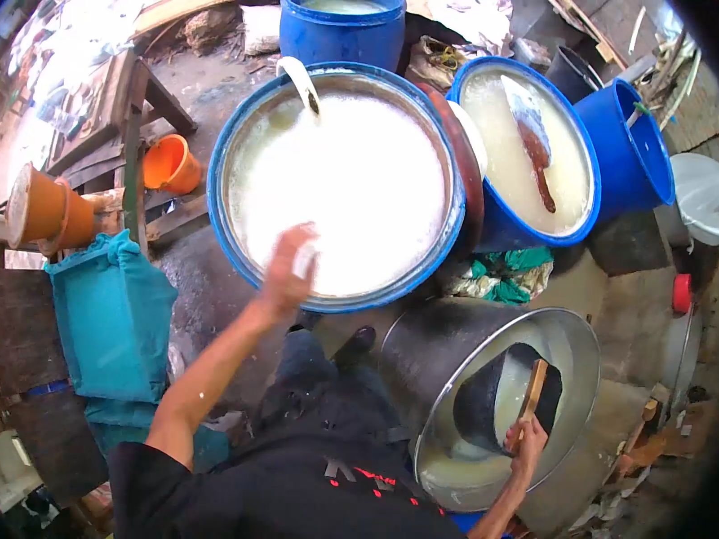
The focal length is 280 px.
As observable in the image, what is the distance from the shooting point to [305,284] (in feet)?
1.323

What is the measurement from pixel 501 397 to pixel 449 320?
40.6 centimetres

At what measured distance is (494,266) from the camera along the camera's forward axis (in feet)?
4.179

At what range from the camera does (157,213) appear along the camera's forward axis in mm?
1459

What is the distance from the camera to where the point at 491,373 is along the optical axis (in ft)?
1.871

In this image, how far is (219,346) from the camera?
0.349 metres

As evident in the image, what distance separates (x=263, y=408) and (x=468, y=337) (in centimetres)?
61.2

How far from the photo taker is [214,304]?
1.355 m

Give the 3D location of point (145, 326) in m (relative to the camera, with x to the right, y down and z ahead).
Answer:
(-0.662, 0.182, 0.649)

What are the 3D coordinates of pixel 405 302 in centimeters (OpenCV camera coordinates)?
(25.0, 18.0, 147.2)

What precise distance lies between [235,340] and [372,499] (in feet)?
0.925

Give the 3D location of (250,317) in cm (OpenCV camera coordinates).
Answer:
(-16.5, 7.2, 38.8)

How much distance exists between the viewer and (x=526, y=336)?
2.557 feet

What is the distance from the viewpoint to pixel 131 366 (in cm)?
60.2

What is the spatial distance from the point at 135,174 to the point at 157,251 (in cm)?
57.4

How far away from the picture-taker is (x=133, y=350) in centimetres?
61.3

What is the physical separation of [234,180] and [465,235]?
63.1cm

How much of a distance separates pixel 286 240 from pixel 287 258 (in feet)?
0.103
